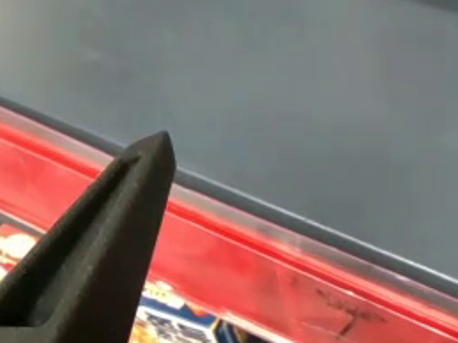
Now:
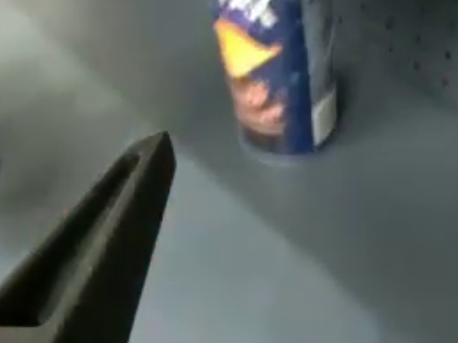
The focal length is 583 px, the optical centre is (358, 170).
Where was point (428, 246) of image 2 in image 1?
out of view
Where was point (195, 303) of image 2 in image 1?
[301, 63]
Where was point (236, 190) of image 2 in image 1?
out of view
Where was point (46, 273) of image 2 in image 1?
on the gripper
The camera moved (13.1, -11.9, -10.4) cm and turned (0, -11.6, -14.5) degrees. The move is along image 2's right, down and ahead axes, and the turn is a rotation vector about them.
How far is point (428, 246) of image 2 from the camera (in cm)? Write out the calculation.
Match in image 1: out of view, so can't triangulate
Depth by eye ≈ 36.1 cm
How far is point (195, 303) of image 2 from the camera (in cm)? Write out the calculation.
Match in image 1: (301, 63)
Lens distortion: small
Without the rotation = (301, 63) rotated by (0, 11.6, 14.5) degrees = (447, 66)
Disparity in x = 447 - 195 = 252 px
Pixels from centre = 447 - 358 = 89 px
Depth = (focal length × move right - pixels from centre × move ahead) / disparity = (583 × 13.1 - 89 × (-10.4)) / 252 = (7637.3 - (-925.6)) / 252 = 8562.9 / 252 = 34.0 cm
